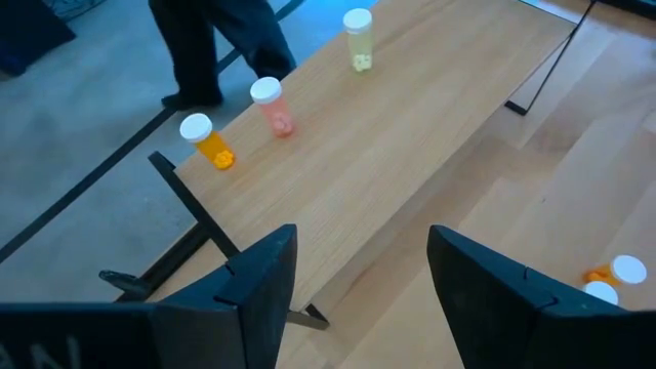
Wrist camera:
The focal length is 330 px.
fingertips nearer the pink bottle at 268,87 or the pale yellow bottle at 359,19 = the pink bottle
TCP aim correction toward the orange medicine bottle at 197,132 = left by 124 millimetres / up by 4 millimetres
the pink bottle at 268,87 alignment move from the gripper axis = left by 65 millimetres / up by 39 millimetres
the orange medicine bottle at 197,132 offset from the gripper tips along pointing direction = 183 millimetres
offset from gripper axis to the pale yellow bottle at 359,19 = right by 16 millimetres / up by 98 millimetres
